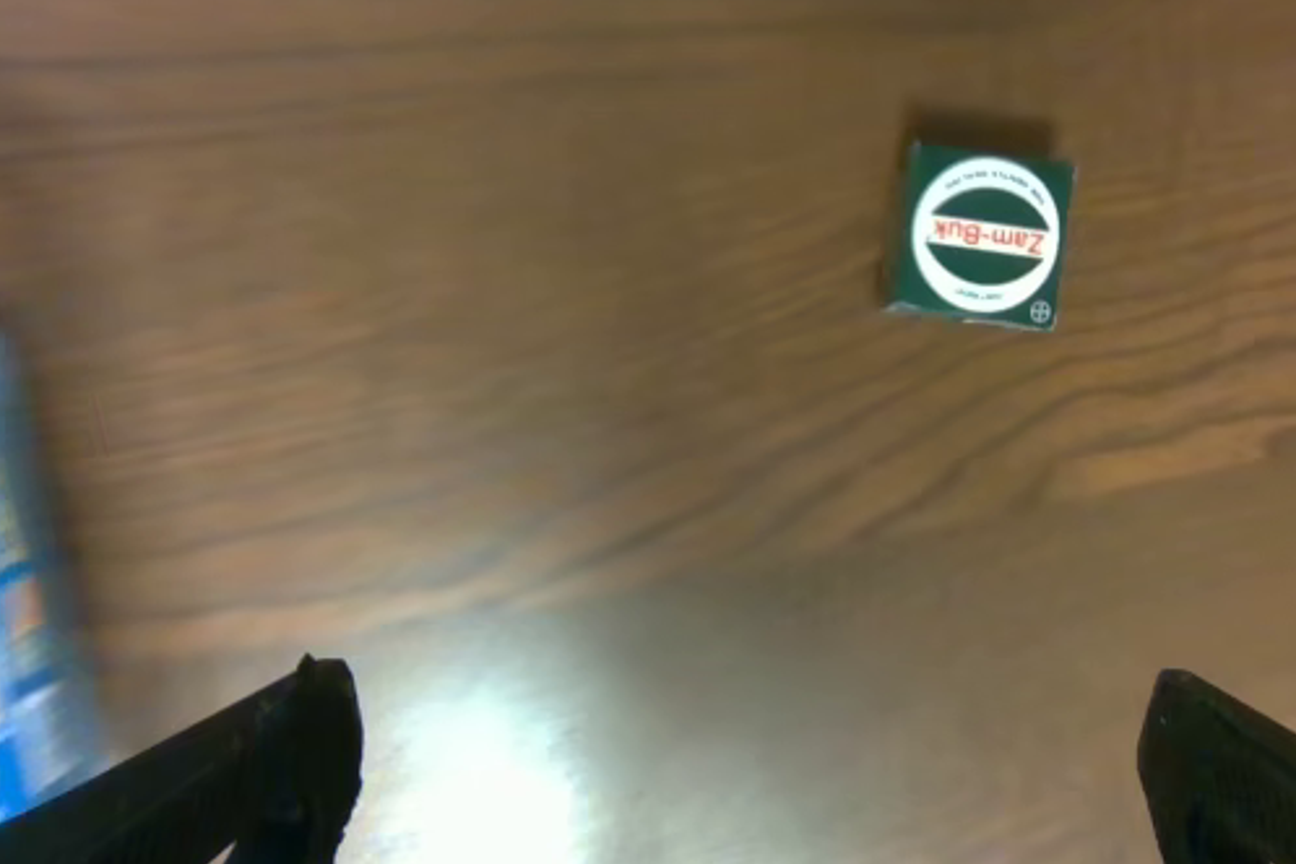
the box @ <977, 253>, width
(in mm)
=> roughly 63 millimetres
